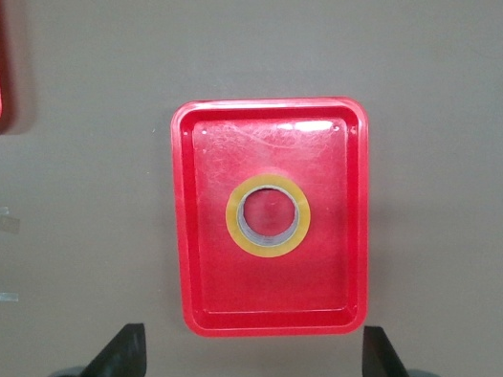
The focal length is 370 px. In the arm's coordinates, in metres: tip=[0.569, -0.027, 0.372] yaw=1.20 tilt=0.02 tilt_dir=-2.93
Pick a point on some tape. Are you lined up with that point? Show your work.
Tape: pixel (262, 246)
Where the gripper would land: (275, 215)
Error right in the image ≈ -0.017 m
Error up in the image ≈ -0.033 m
Image right, in the arm's axes = (cos(yaw), sin(yaw)) = (cos(1.20), sin(1.20)) = (0.362, 0.932)
Image up, in the arm's axes = (-sin(yaw), cos(yaw)) = (-0.932, 0.362)
Move = error right · image right + error up · image up = -0.017 · (0.362, 0.932) + (-0.033) · (-0.932, 0.362) = (0.025, -0.028) m
Goal = tip + move = (0.569, -0.027) + (0.025, -0.028) = (0.594, -0.055) m
Distance to move = √(0.025² + (-0.028)²) = 0.038 m
Lined up (within 0.02 m)? 0.038 ≥ 0.02, so no
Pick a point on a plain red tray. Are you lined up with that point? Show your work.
Plain red tray: pixel (309, 142)
Where the gripper would land: (275, 215)
Error right in the image ≈ 0.049 m
Error up in the image ≈ 0.105 m
Image right, in the arm's axes = (cos(yaw), sin(yaw)) = (cos(1.20), sin(1.20)) = (0.362, 0.932)
Image up, in the arm's axes = (-sin(yaw), cos(yaw)) = (-0.932, 0.362)
Move = error right · image right + error up · image up = 0.049 · (0.362, 0.932) + 0.105 · (-0.932, 0.362) = (-0.080, 0.084) m
Goal = tip + move = (0.569, -0.027) + (-0.080, 0.084) = (0.489, 0.057) m
Distance to move = √((-0.080)² + 0.084²) = 0.116 m
Lined up (within 0.02 m)? 0.116 ≥ 0.02, so no
